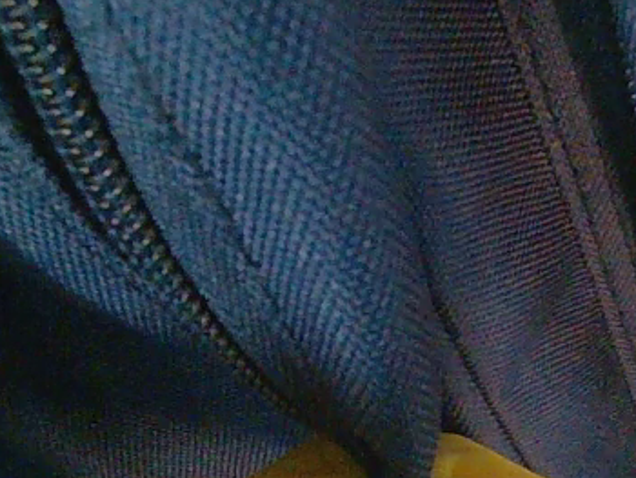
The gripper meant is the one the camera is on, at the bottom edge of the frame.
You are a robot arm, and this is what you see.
**Which side would I find the zipper track near 31,48 on relative to my fingers, left or right?
[A] right
[B] left**
[B]

**tell me up or down in the wrist image to point at the zipper track near 31,48
[A] up
[B] down**
[A]

**What's the camera's distance to the zipper track near 31,48?
[A] 3.0 centimetres
[B] 6.2 centimetres
[C] 4.3 centimetres
[D] 9.0 centimetres**
[B]

